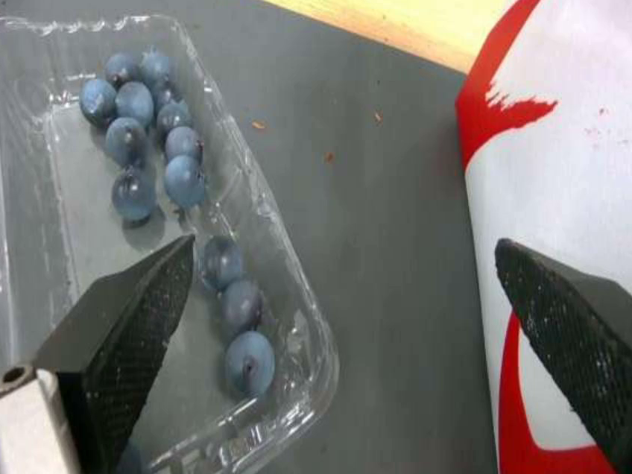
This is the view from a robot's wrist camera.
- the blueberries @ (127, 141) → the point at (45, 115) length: 6 centimeters.
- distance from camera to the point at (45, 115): 20 centimeters.
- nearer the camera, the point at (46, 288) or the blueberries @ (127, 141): The point at (46, 288).
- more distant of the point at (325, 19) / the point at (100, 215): The point at (325, 19).
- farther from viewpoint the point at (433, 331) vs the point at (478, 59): The point at (478, 59).
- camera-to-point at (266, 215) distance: 19 centimeters.
